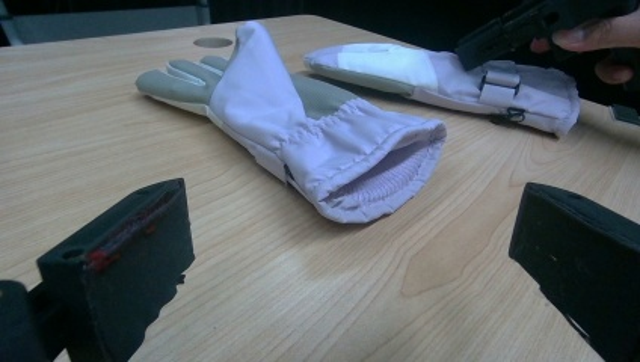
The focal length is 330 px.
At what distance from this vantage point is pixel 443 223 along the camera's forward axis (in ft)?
0.619

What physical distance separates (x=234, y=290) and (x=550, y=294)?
11.6cm

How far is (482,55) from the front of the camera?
288 millimetres

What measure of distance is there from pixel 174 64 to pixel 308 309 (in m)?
0.267

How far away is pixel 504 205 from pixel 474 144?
0.076 metres

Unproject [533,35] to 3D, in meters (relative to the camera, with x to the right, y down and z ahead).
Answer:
(0.168, -0.115, 0.256)

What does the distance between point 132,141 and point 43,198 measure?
0.067 metres

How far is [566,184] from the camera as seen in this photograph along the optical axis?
0.756 feet

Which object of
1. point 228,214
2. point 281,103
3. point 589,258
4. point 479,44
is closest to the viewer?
point 589,258

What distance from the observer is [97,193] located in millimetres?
185

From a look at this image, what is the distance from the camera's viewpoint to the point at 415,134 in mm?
189

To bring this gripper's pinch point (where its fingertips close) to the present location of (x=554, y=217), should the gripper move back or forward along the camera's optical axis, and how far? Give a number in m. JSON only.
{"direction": "back", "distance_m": 0.040}

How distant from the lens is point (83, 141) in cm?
22.6

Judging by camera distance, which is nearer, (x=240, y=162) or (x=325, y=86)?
(x=240, y=162)

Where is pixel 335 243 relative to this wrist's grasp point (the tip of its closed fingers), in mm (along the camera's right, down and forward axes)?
(-1, 25, 57)

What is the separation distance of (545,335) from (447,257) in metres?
0.051

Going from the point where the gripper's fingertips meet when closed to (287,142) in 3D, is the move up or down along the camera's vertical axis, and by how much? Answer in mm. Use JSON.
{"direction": "up", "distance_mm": 30}

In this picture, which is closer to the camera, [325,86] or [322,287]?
[322,287]

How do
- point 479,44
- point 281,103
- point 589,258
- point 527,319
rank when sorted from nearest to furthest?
point 589,258
point 527,319
point 281,103
point 479,44

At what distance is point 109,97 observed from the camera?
0.923 ft

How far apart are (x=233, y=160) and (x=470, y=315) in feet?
0.541

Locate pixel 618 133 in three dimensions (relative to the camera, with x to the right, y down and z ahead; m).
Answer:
(0.276, -0.044, 0.301)

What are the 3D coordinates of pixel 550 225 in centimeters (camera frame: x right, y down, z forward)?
(5.3, 1.0, 7.5)

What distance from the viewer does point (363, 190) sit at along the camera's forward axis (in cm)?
18.1

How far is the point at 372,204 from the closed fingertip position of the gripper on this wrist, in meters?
0.071

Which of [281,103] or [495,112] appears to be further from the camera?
[495,112]

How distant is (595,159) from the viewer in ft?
0.857
